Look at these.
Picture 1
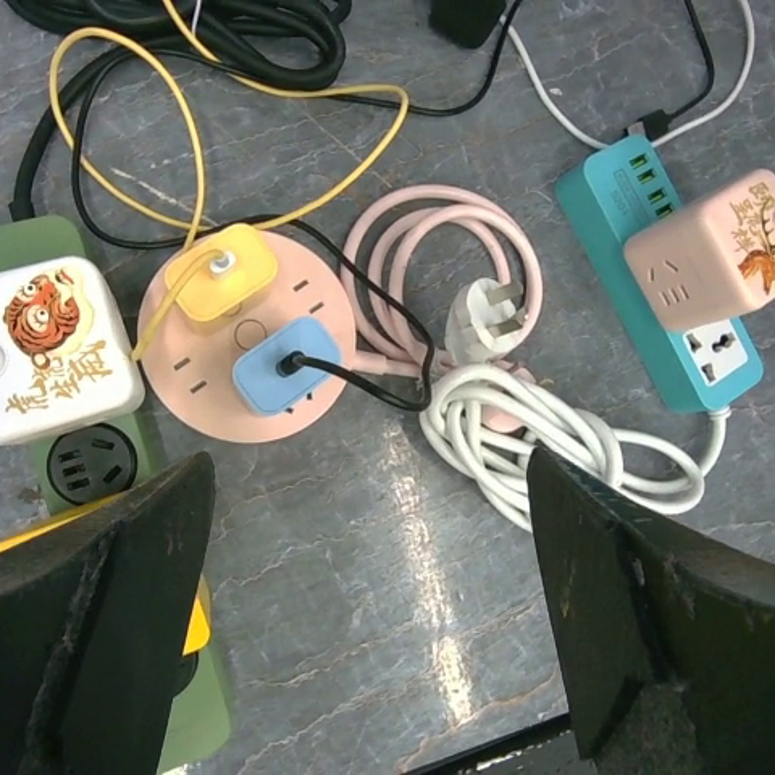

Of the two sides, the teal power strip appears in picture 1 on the right.
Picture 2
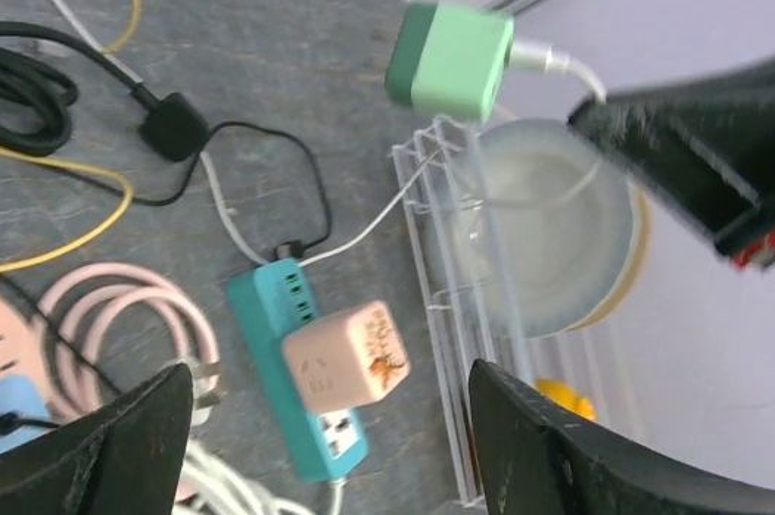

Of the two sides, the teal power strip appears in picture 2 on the left.
